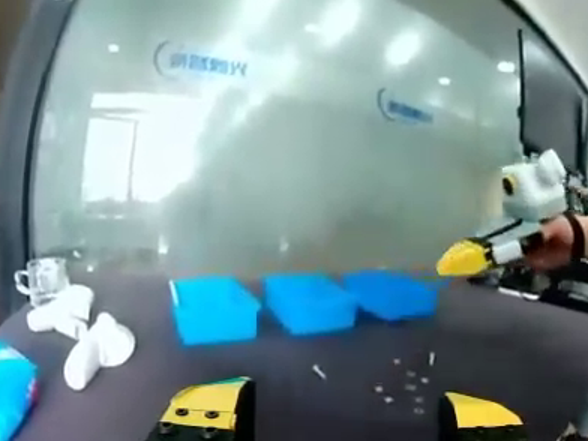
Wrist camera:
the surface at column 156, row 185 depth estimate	69.9 cm
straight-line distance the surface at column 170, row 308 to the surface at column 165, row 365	23.4 cm
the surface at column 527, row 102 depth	69.2 cm
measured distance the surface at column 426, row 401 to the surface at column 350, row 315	22.9 cm
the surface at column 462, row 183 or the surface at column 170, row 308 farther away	The surface at column 462, row 183
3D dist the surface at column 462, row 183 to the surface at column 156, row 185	99.8 cm
